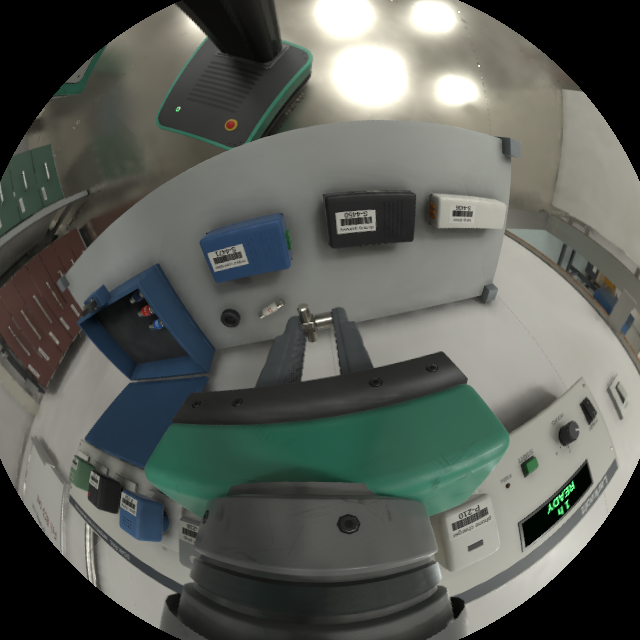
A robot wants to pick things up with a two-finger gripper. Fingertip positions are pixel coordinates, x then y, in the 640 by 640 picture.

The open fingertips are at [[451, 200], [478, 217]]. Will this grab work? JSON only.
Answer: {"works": false, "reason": "too_narrow"}

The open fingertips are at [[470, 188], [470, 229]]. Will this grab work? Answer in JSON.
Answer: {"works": true}

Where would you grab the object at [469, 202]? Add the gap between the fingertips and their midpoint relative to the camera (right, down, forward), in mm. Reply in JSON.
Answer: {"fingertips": [[462, 229], [465, 188]], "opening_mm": 70, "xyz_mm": [225, -173, 242]}

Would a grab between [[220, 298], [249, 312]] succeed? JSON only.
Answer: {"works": false, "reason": "misses"}

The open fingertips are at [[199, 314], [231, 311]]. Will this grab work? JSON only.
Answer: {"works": false, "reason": "finger_hits_object"}

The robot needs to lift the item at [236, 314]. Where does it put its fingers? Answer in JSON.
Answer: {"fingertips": [[217, 310], [246, 321]]}

